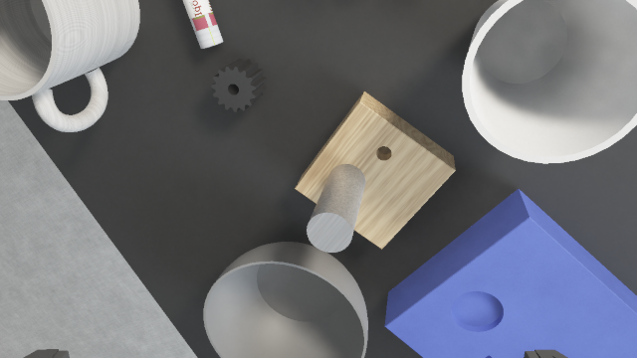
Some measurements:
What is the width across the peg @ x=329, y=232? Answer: About 0.023 m.
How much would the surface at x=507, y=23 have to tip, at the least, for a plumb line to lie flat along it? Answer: About 90 degrees.
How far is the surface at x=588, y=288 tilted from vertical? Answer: About 90 degrees.
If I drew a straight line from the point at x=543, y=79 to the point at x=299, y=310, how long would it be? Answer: About 0.237 m.
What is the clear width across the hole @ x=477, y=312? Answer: About 0.032 m.
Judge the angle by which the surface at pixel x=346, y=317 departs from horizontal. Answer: About 52 degrees.
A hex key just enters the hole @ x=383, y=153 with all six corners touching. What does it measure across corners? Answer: About 0.009 m.
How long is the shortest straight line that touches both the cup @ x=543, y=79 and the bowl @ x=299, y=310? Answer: About 0.135 m.
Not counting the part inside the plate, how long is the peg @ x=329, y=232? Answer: About 0.063 m.
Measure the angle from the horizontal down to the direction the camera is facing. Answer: About 63 degrees.
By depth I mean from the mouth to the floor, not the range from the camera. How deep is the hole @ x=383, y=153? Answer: About 0.011 m.
